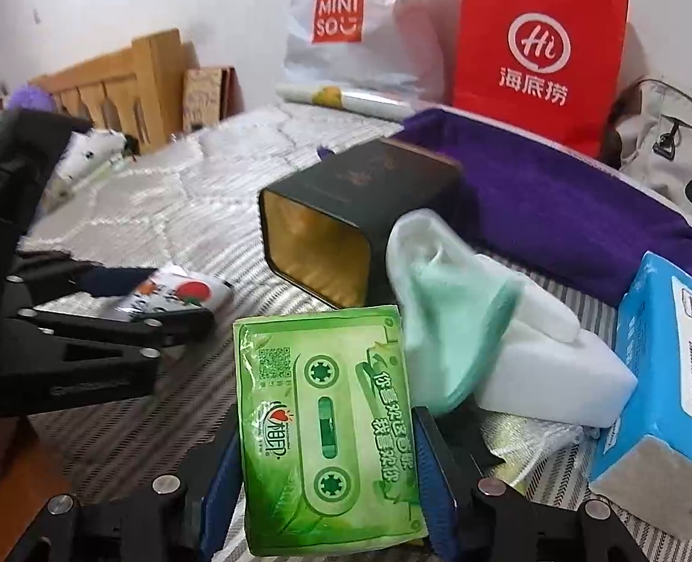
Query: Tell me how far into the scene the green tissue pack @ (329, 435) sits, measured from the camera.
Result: approximately 10 centimetres
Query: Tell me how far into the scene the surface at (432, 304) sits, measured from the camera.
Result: approximately 13 centimetres
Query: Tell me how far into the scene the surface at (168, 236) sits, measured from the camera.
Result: approximately 28 centimetres
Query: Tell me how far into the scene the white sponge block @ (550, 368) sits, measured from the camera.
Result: approximately 13 centimetres
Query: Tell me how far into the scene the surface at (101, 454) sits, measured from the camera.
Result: approximately 14 centimetres
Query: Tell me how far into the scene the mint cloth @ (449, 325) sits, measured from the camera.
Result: approximately 12 centimetres
